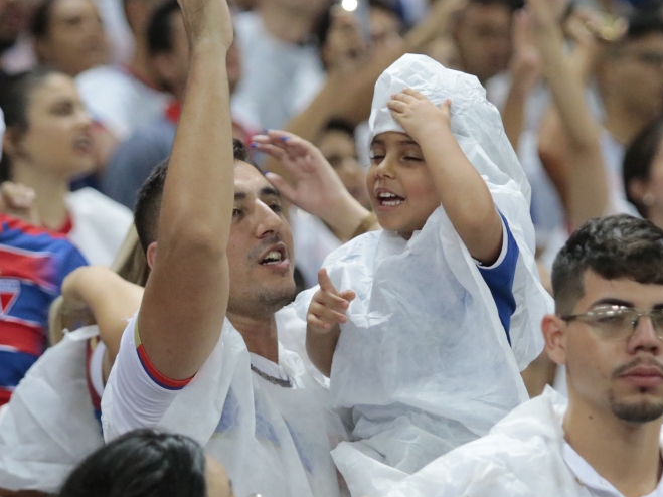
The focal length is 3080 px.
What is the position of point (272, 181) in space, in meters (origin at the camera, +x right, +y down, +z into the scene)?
(-0.16, -0.19, 8.54)

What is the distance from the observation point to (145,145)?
12.4 meters

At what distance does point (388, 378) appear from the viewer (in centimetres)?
741

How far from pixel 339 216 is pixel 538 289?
1448 millimetres

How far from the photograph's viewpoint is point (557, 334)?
675 cm

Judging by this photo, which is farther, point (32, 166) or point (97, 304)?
point (32, 166)

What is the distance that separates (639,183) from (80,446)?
353cm

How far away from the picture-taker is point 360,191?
1240 cm

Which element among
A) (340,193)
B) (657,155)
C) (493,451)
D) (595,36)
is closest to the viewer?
(493,451)

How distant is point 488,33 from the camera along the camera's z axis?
15496mm

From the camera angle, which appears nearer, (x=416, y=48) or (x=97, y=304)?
(x=97, y=304)

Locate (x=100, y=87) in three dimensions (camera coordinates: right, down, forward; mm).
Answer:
(-1070, -747, 14279)

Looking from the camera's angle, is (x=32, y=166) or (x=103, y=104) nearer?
(x=32, y=166)

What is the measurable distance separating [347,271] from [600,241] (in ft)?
4.27

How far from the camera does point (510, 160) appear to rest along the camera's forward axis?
7.96 m

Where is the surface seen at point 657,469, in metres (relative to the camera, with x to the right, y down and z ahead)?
(0.69, 0.47, 6.51)

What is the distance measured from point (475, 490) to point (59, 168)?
568 cm

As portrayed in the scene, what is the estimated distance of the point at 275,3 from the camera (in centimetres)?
1567

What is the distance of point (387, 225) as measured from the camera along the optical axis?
7663 mm

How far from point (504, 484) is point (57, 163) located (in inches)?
223

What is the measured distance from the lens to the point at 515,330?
25.4 feet

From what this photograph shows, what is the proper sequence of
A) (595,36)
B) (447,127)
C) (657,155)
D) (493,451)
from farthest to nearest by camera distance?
(595,36), (657,155), (447,127), (493,451)

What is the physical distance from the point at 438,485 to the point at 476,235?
43.2 inches
